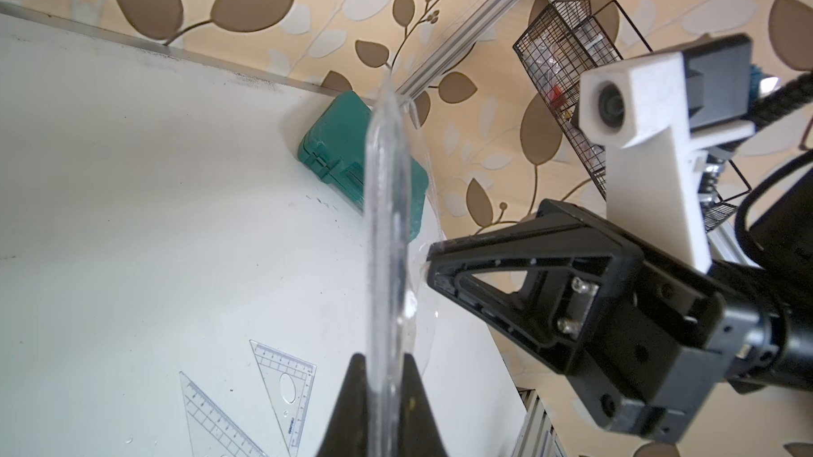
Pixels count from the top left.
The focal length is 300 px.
Input: In the image from the wrist camera, what shift lines the gripper up on the ruler at x=218, y=440? Round it.
Output: It needs 14 centimetres to the left and 20 centimetres down.
Input: Along the approach direction, how far is the ruler at x=218, y=440 past the fingertips? Round it.
Output: Close to 8 centimetres.
